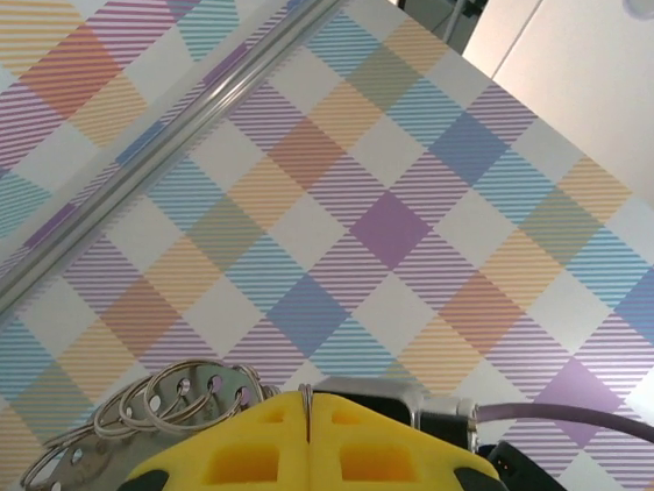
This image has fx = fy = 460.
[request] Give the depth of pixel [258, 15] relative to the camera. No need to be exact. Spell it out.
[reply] sixty-six centimetres
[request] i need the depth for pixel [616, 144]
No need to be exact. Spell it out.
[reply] two hundred thirteen centimetres
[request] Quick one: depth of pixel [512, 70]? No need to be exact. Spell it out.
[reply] two hundred twenty-three centimetres
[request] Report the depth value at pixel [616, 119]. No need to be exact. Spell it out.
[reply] two hundred two centimetres
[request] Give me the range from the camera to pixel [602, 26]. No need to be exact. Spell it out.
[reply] one hundred seventy-five centimetres
